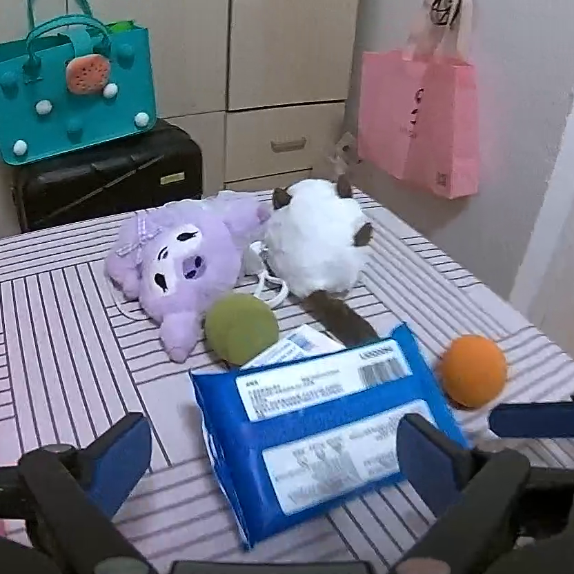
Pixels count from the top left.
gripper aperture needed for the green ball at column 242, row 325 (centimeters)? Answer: 4.0 cm.
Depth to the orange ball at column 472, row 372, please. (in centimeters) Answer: 27.5 cm.
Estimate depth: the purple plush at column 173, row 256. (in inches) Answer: 12.4 in.
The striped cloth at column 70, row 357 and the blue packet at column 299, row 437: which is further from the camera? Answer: The striped cloth.
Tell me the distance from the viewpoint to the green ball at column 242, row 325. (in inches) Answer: 11.3 in.
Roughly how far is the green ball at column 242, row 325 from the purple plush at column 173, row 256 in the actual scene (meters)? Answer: 0.067 m.
